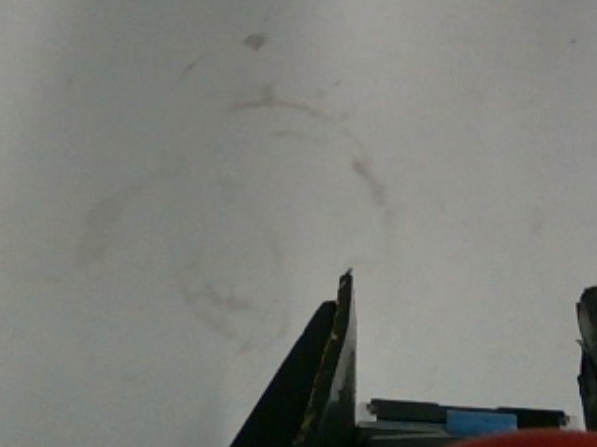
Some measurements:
The z-distance from the camera to the point at (155, 262) is 200mm.
The point at (406, 53) appears at a camera distance of 212mm.
Measured from the camera, the point at (157, 280) sits behind the point at (334, 403) by 117mm.
Along the camera's viewing axis, the point at (12, 373) is 195mm out.
The point at (14, 295) sits 200mm from the camera.
The segment joining the point at (12, 373) and the point at (326, 10) has a length of 121mm.
The distance from the camera to the point at (326, 10) is 217mm.
